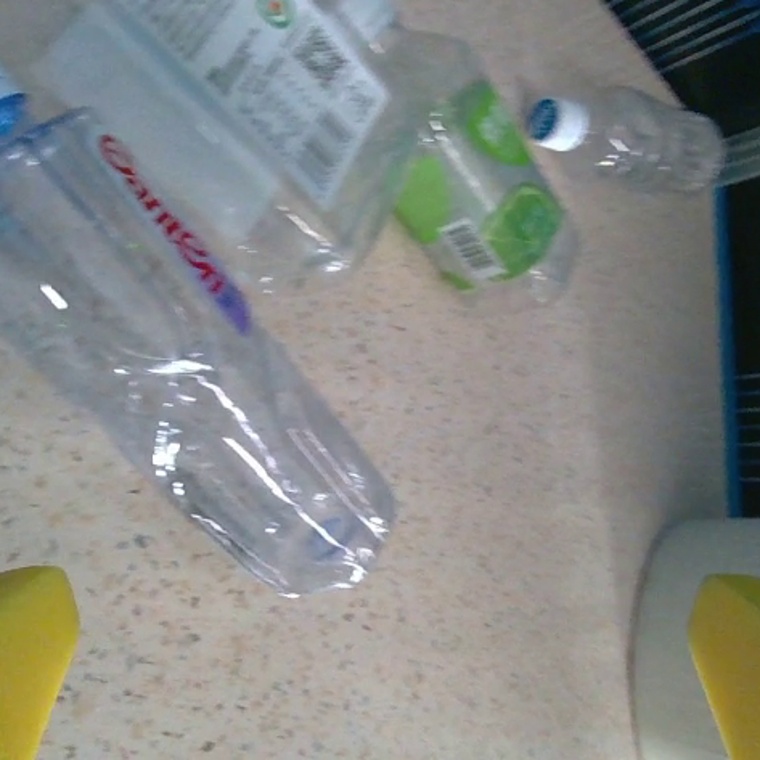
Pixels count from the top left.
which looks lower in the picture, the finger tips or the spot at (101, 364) the finger tips
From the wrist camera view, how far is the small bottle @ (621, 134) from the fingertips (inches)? 15.2 inches
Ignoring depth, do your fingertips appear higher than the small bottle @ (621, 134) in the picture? no
